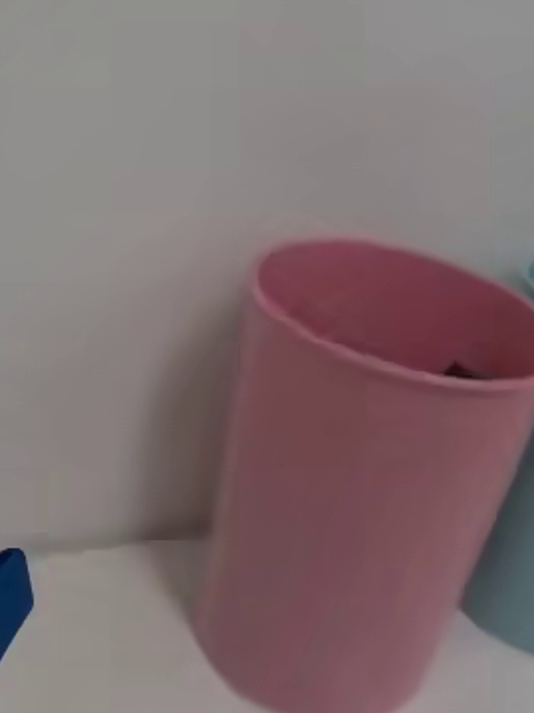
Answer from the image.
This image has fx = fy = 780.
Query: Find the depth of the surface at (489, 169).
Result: 0.472 m
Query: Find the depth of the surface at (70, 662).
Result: 0.429 m
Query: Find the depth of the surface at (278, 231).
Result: 0.445 m
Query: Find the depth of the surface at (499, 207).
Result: 0.490 m
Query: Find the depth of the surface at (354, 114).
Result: 0.425 m
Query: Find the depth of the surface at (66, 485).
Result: 0.480 m
